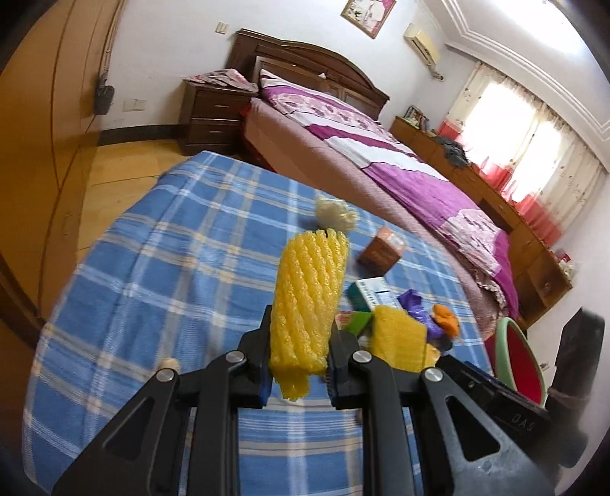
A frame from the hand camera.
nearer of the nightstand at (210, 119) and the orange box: The orange box.
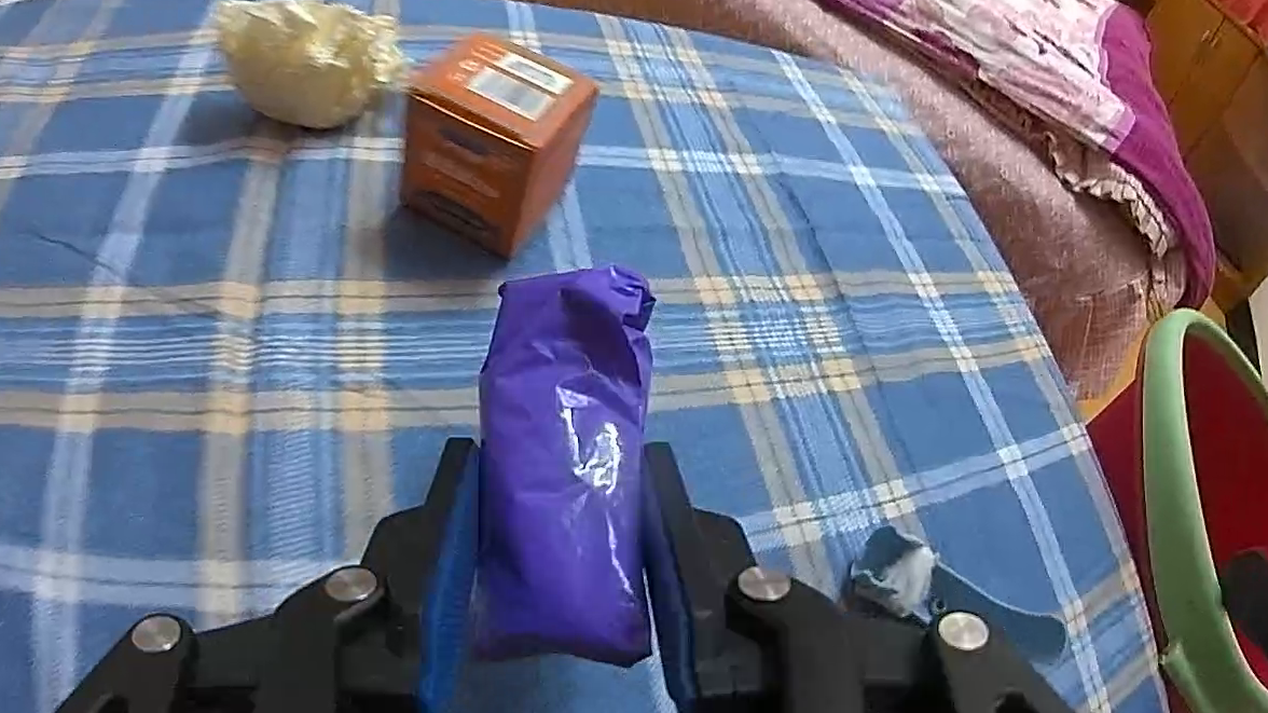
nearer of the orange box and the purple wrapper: The purple wrapper.
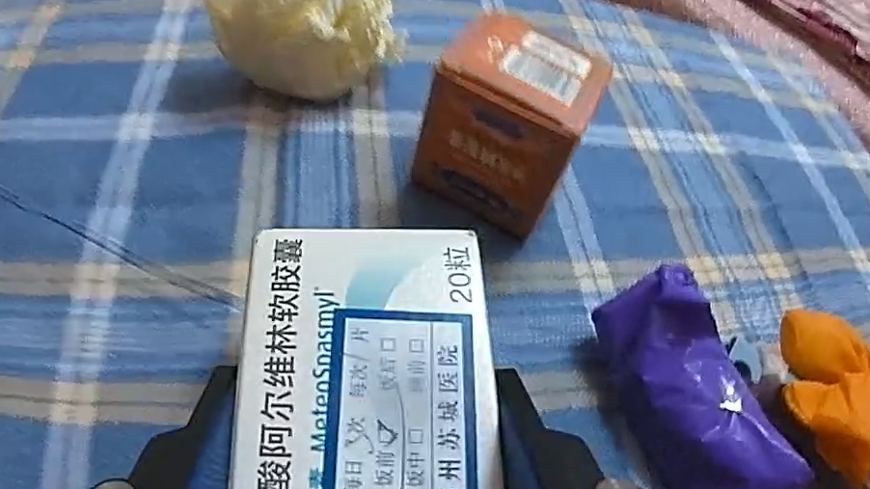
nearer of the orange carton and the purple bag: The purple bag.
